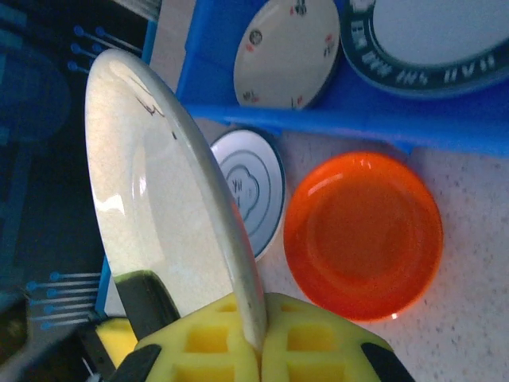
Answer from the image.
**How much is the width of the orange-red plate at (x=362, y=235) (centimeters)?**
14.9 centimeters

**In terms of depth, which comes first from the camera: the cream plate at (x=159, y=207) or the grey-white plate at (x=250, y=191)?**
The cream plate

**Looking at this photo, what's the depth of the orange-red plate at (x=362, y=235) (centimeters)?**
28.6 centimeters

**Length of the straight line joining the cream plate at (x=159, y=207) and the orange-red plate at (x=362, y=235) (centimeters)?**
19.9 centimeters

